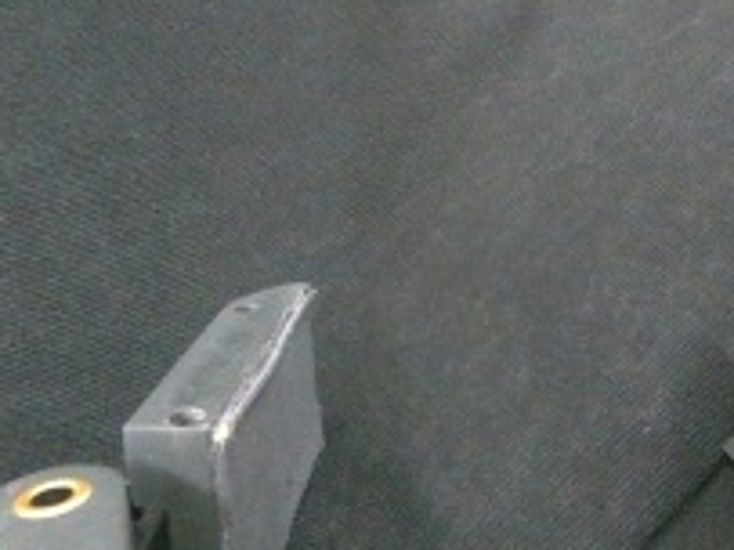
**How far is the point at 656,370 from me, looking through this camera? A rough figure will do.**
12 centimeters

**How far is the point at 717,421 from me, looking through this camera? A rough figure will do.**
12 centimeters

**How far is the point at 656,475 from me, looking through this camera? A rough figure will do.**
11 centimeters

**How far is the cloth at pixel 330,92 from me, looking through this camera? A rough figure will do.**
17 centimeters

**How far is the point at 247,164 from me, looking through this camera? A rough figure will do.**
17 centimeters

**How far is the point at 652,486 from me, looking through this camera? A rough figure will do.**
11 centimeters

